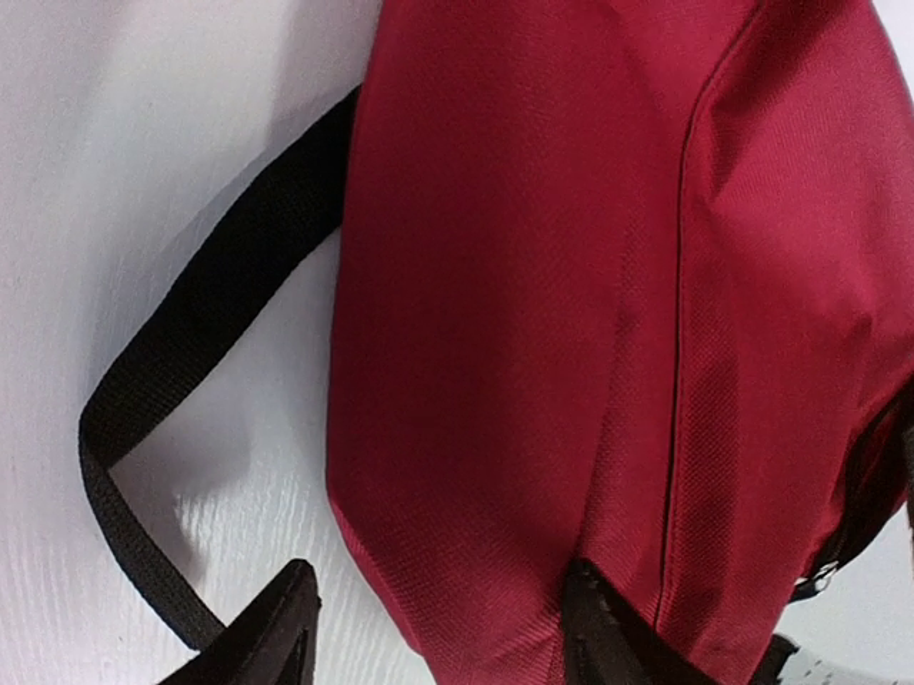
Quick one: fingertip distance to the red fabric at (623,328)?
6.6 centimeters.

